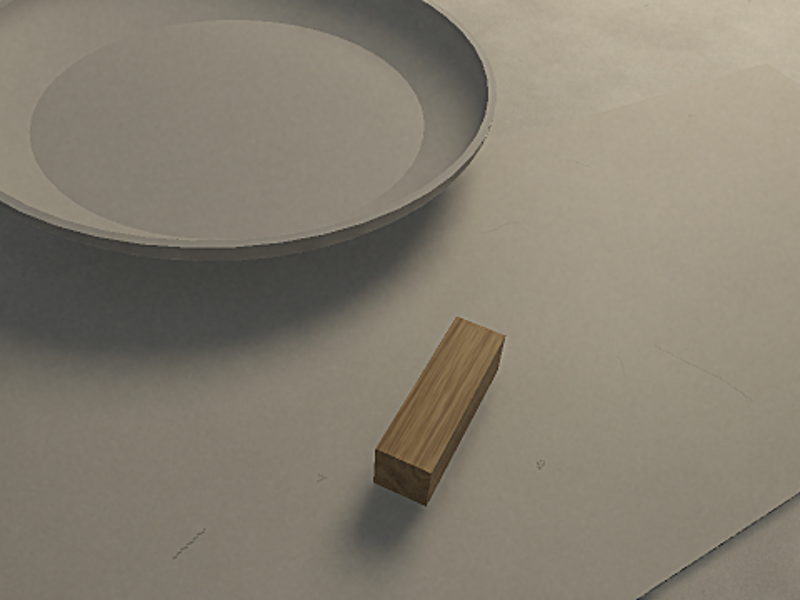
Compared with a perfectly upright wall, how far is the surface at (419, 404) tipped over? 90°
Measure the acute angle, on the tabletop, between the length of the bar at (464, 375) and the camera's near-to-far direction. 23°
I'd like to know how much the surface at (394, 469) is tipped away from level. 90°
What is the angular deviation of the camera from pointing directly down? 44°
